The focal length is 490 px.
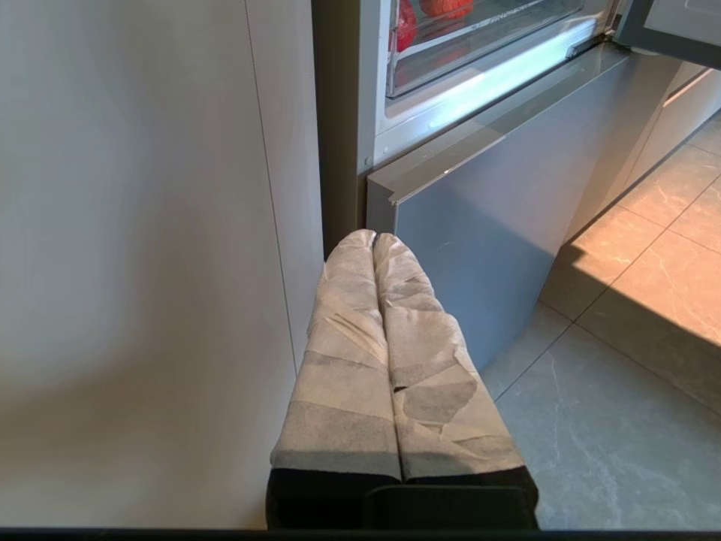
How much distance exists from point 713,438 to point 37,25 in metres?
1.449

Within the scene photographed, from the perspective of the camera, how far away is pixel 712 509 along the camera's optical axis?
106.5 cm

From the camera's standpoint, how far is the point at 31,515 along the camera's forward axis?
454 millimetres

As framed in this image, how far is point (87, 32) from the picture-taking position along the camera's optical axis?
28.1 cm

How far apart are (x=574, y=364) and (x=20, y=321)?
49.88 inches

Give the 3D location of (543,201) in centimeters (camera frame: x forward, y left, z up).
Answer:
(86.0, -31.1, 11.8)

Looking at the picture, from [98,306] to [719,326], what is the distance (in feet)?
5.133

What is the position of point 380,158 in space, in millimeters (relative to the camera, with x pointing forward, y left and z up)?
(553, -21, 126)

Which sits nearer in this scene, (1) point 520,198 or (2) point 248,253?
(2) point 248,253

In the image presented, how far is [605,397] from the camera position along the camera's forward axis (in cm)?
123.8

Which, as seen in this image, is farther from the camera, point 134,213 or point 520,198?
point 520,198

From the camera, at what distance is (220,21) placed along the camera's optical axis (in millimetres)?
341

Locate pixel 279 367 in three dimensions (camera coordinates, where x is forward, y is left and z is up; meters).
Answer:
(0.665, 0.114, -0.133)

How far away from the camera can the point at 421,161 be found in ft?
1.857

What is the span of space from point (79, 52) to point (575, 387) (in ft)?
4.183

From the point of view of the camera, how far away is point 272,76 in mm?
401

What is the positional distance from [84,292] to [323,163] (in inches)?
11.09

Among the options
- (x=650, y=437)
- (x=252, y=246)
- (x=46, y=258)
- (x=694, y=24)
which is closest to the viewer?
(x=46, y=258)

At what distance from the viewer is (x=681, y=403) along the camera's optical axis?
1.229 m

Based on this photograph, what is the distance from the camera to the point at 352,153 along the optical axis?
1.702 ft

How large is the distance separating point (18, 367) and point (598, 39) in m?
0.903

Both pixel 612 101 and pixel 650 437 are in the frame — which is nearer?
pixel 612 101

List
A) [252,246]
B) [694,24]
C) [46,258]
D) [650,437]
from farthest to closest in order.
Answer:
[650,437]
[694,24]
[252,246]
[46,258]
